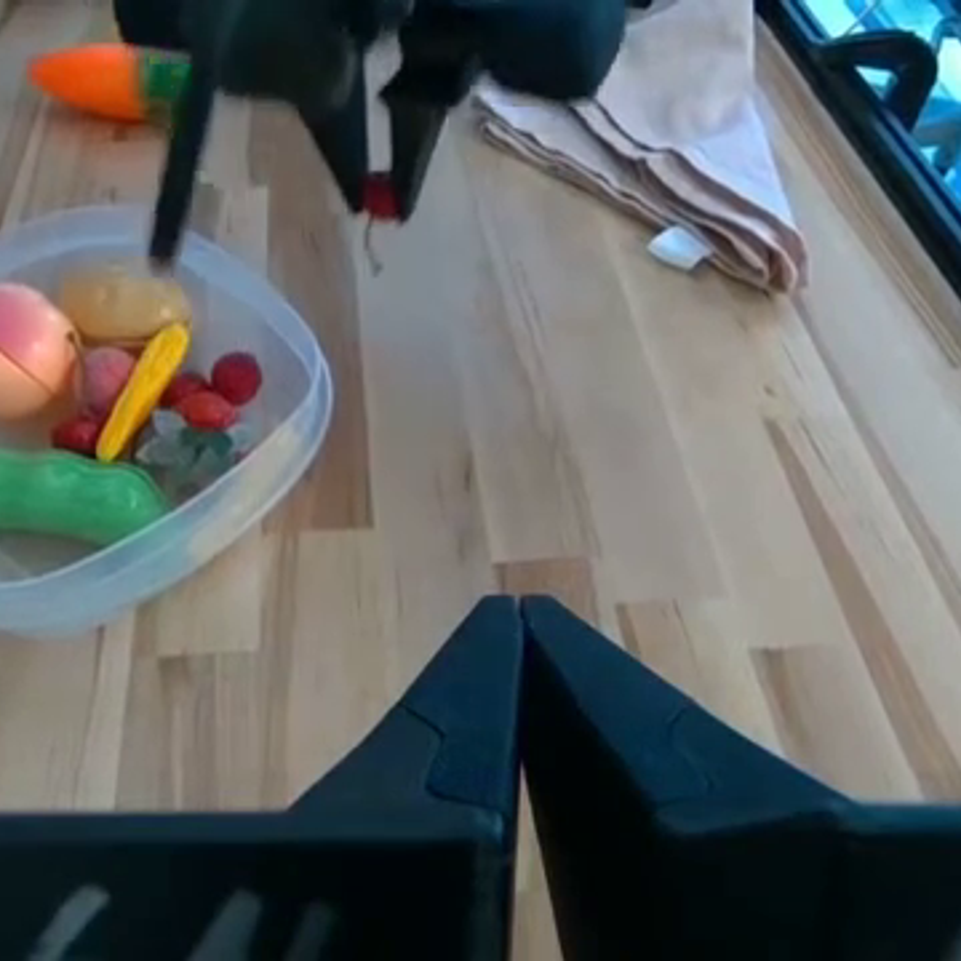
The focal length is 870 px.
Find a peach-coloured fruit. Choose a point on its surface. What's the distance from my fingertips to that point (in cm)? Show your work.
Where the fingertips would meet: at (528, 635), depth ≈ 10.9 cm
Peach-coloured fruit: at (9, 345), depth ≈ 31.5 cm
Ahead = object depth − fingertip depth = 31.5 − 10.9 = 20.6 cm
Right of the fingertips ≈ -16.8 cm
Down from the fingertips ≈ -7.0 cm
Total distance = √(ahead² + right² + down²) = √(20.6² + (-16.8)² + (-7.0)²) = 27.5 cm
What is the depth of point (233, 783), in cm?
27.4
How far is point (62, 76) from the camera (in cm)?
47.0
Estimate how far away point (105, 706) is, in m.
0.28
